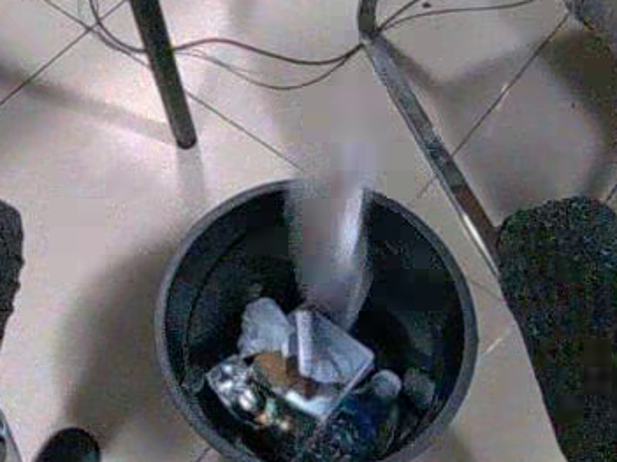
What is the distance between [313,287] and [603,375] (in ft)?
1.998

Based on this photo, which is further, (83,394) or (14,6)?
(14,6)

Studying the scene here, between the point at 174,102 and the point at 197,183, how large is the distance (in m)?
0.106

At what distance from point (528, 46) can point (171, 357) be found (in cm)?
66.0

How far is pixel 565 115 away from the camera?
0.926 m

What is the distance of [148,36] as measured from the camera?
29.72 inches

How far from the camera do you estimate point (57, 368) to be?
794 millimetres

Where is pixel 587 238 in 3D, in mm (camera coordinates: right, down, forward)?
(32, 1, 87)

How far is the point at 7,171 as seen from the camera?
0.898m

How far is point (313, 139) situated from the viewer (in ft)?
2.996

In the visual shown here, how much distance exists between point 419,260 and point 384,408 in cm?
16.9

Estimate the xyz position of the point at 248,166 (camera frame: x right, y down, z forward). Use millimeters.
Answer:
(-75, -82, 898)

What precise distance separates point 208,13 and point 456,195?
0.435m

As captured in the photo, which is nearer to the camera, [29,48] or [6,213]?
[6,213]

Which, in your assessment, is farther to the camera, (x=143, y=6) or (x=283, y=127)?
(x=283, y=127)

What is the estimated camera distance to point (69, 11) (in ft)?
3.312

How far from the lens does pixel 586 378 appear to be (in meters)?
0.088

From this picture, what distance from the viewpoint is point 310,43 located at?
974 mm

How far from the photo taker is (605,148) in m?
0.906

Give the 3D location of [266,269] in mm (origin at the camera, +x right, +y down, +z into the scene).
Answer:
(-44, 38, 736)

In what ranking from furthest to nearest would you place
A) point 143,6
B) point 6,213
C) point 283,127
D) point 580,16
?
point 283,127
point 143,6
point 580,16
point 6,213

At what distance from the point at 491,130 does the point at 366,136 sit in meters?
0.154

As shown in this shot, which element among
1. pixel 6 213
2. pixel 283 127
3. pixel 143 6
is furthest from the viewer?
pixel 283 127
